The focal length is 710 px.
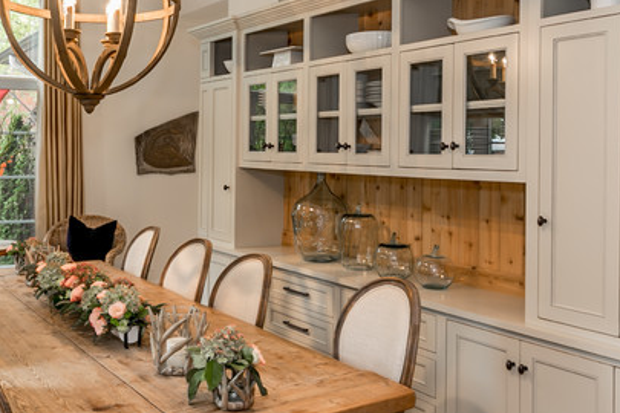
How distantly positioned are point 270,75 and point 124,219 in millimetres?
2587

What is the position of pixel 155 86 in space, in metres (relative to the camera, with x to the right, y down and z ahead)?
(-1.43, -1.11, 6.35)

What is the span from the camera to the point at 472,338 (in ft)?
10.1

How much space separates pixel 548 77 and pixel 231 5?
3227mm

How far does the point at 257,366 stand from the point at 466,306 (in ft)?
4.22

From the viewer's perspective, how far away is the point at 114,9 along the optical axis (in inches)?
98.7

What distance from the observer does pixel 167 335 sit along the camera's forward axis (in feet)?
7.70

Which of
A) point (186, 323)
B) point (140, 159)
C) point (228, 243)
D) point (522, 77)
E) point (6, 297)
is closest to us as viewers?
point (186, 323)

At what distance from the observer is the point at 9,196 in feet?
19.0

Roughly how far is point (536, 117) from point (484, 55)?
42 cm

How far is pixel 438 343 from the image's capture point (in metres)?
3.23

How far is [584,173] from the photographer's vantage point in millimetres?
2676

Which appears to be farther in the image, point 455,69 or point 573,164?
point 455,69

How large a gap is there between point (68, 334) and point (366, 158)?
68.3 inches

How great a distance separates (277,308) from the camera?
4.21 meters

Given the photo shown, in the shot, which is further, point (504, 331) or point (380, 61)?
point (380, 61)

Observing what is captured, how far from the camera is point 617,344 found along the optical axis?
8.46ft

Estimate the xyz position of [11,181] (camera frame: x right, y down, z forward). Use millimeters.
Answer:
(-2529, -218, 5801)

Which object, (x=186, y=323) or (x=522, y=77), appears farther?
(x=522, y=77)

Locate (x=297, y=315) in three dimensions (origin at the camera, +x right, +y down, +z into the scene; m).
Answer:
(-0.08, 0.60, 4.03)

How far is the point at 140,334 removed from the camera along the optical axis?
266cm

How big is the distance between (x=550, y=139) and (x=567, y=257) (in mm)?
445

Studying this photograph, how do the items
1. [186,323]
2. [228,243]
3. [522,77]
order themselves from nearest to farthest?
[186,323] → [522,77] → [228,243]
